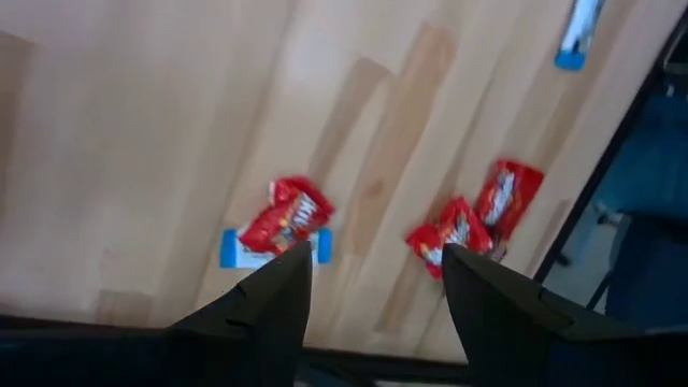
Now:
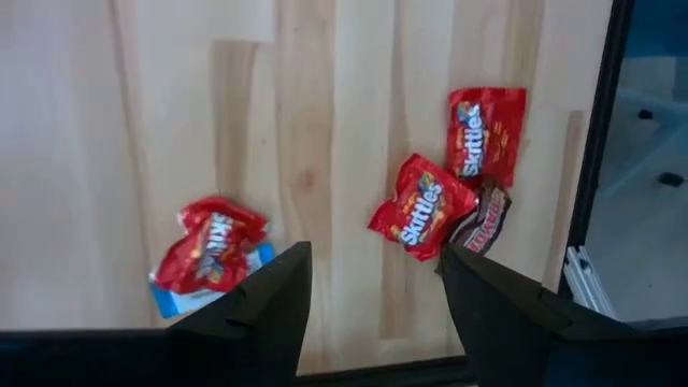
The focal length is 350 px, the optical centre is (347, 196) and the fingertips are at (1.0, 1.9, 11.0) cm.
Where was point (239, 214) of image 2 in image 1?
[317, 198]
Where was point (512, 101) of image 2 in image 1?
[533, 180]
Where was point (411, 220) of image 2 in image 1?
[442, 245]
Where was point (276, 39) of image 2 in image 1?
[401, 73]
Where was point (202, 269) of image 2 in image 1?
[278, 236]
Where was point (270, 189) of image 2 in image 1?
[346, 187]
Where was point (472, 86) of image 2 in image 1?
[512, 160]
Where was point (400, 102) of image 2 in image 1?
[462, 155]
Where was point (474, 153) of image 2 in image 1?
[497, 209]
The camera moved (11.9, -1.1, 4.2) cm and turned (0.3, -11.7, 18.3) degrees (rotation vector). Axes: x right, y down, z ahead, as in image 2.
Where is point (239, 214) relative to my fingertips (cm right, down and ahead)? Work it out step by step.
Same point in image 1: (317, 198)
Lens distortion: small
With the camera's turn undone = (317, 198) rotated by (-0.3, 11.7, -18.3) degrees = (390, 198)
Shift in x = 390 - 239 = 151 px
Pixels from centre = 390 - 347 = 43 px
Depth = (focal length · move right - pixels from centre · move ahead) / shift = (350 · 11.9 - 43 · 4.2) / 151 = (4165 - 180.6) / 151 = 3984.4 / 151 = 26.4 cm
Right of the camera = (x - centre x) · depth / focal length = (239 - 347) · 26.4 / 350 = -8.1 cm
Down from the camera = (y - centre y) · depth / focal length = (214 - 196) · 26.4 / 350 = 1.4 cm
From the fingertips = (right, down, depth) - fingertips = (-8.1, 1.4, 26.4) - (1.0, 1.9, 11.0) = (-9.1, -0.5, 15.4) cm
Between the fingers? no
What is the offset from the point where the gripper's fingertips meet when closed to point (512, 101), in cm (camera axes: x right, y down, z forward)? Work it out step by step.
Same point in image 1: (533, 180)
Lens distortion: small
With the camera's turn undone = (533, 180) rotated by (-0.3, 11.7, -18.3) degrees = (619, 101)
Shift in x = 619 - 512 = 107 px
Pixels from centre = 619 - 347 = 272 px
Depth = (focal length · move right - pixels from centre · move ahead) / shift = (350 · 11.9 - 272 · 4.2) / 107 = (4165 - 1142.4) / 107 = 3022.6 / 107 = 28.2 cm
Right of the camera ≈ 13.5 cm
Down from the camera ≈ -7.8 cm
From the fingertips = (right, down, depth) - fingertips = (13.5, -7.8, 28.2) - (1.0, 1.9, 11.0) = (12.5, -9.7, 17.2) cm
Between the fingers? no
